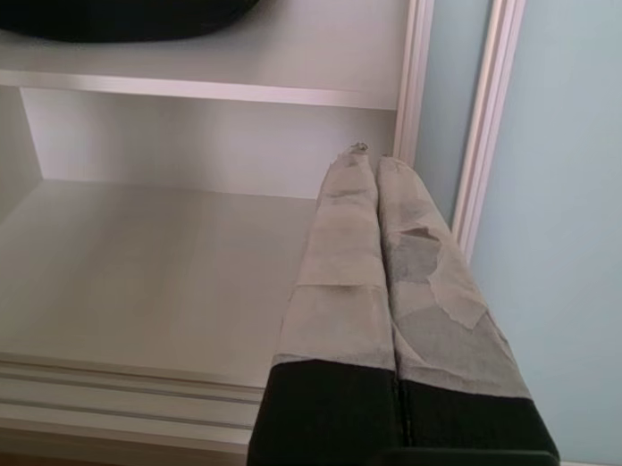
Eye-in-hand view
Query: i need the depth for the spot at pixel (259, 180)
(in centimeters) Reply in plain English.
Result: The spot at pixel (259, 180) is at a depth of 113.4 cm.
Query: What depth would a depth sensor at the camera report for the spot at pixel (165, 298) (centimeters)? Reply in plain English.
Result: From the lens, the spot at pixel (165, 298) is about 94.8 cm away.
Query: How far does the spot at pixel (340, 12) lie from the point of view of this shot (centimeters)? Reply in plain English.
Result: From the lens, the spot at pixel (340, 12) is about 75.1 cm away.
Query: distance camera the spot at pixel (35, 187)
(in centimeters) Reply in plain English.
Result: The spot at pixel (35, 187) is at a depth of 118.9 cm.
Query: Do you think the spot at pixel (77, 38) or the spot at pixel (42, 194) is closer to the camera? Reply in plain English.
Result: For the spot at pixel (77, 38) versus the spot at pixel (42, 194), closer to the camera is the spot at pixel (77, 38).
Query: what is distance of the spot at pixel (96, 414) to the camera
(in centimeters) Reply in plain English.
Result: Measured from the camera, the spot at pixel (96, 414) is 78.5 cm away.
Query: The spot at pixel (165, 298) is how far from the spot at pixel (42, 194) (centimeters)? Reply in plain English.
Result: The estimated distance from the spot at pixel (165, 298) to the spot at pixel (42, 194) is 41.7 cm.
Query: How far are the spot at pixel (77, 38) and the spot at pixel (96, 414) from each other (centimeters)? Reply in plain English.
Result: Going straight from the spot at pixel (77, 38) to the spot at pixel (96, 414) covers 48.4 cm.
